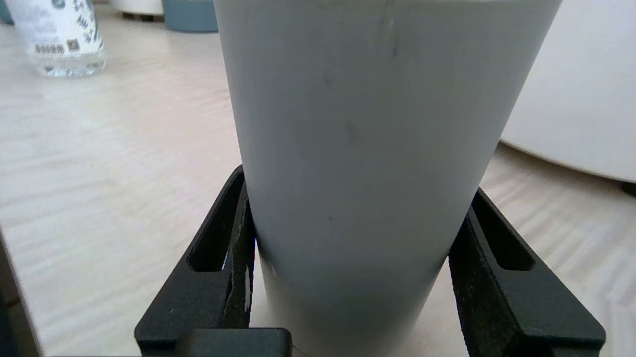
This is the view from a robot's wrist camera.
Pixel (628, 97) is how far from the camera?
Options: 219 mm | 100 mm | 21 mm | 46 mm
219 mm
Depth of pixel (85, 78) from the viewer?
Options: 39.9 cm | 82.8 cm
39.9 cm
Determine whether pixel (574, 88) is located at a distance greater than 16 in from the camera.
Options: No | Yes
No
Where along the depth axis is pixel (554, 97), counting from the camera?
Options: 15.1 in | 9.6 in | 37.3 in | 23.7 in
9.6 in
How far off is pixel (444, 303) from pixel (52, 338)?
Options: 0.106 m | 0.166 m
0.166 m
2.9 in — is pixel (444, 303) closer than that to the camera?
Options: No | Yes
No
